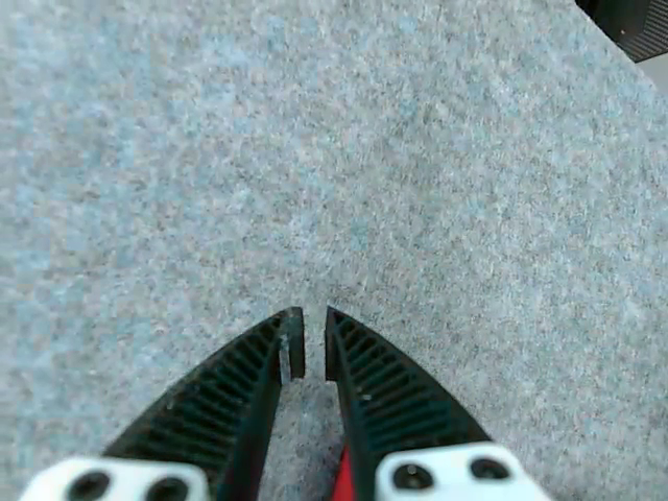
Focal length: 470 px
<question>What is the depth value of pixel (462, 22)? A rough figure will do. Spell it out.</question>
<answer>Nineteen centimetres.</answer>
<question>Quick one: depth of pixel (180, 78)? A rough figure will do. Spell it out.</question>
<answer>Fifteen centimetres.</answer>
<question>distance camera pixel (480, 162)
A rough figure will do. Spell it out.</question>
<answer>Nineteen centimetres.</answer>
